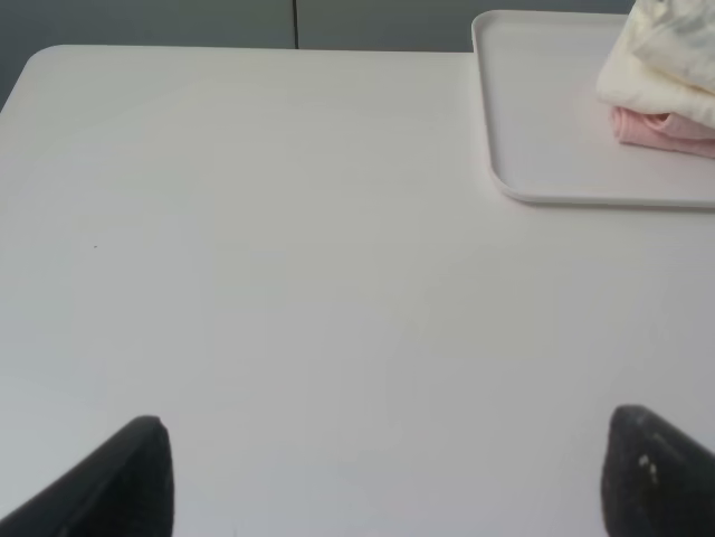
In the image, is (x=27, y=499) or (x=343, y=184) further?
(x=343, y=184)

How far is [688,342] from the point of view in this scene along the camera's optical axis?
448 mm

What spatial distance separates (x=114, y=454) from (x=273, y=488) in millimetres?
288

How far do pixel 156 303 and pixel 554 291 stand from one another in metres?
0.271

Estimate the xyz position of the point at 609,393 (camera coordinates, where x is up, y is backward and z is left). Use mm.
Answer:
(-74, -421, -151)

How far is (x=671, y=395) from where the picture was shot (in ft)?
1.382

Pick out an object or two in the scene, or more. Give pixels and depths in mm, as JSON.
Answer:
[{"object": "tray", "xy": [536, 147], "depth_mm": 574}]

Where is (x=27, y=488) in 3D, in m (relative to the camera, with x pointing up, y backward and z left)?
(-0.116, -0.369, 0.182)

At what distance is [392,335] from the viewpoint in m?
0.445

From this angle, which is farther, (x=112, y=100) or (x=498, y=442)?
(x=112, y=100)

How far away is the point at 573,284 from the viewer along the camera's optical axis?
18.79 inches

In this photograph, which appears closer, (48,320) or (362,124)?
(48,320)

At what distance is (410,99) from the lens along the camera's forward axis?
0.615m

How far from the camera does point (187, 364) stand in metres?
0.425

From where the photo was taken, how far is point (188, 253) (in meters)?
0.484

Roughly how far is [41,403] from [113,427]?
0.155 ft

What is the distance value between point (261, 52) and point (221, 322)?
314mm

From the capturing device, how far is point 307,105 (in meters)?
0.601
